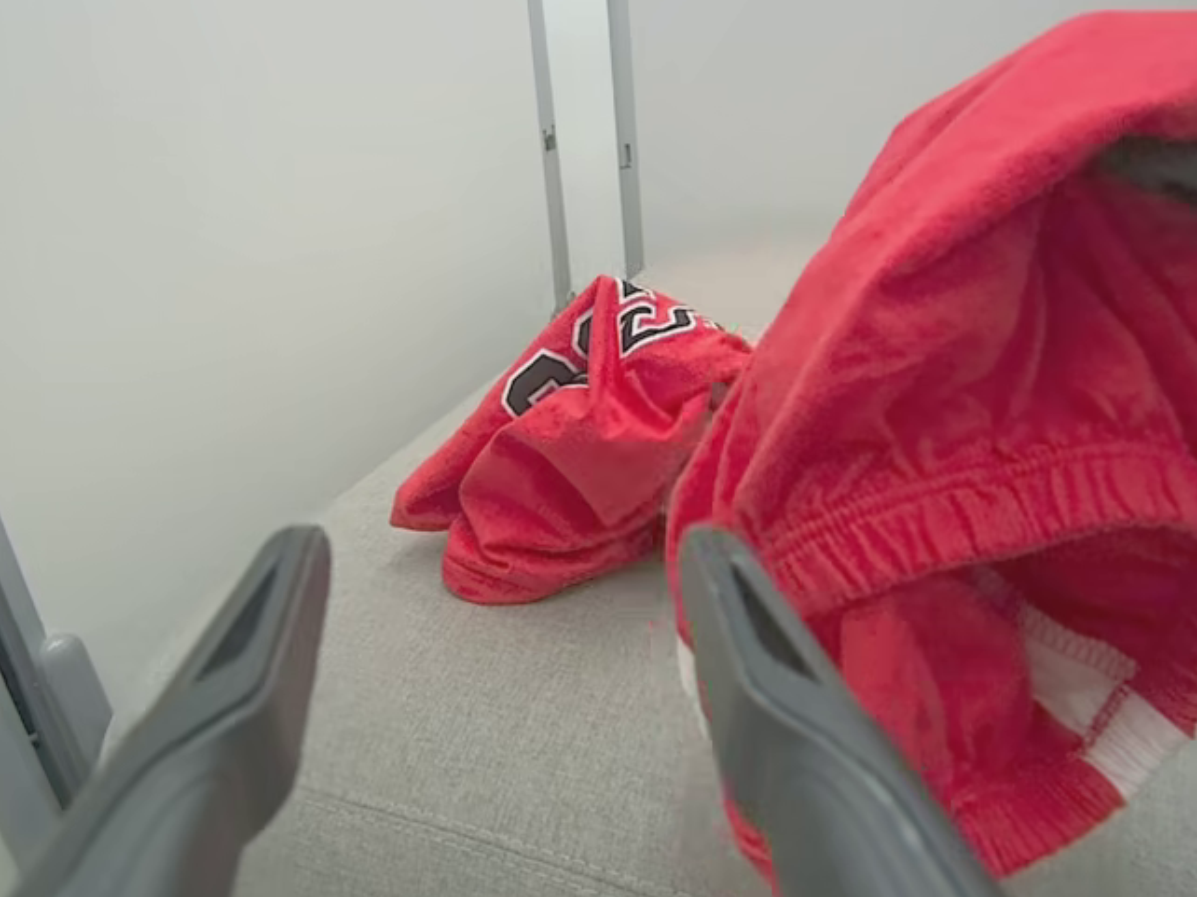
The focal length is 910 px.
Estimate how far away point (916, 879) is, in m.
0.06
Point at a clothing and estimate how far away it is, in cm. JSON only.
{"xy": [545, 482], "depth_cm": 41.8}
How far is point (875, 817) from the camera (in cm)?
6.6
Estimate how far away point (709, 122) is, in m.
1.29
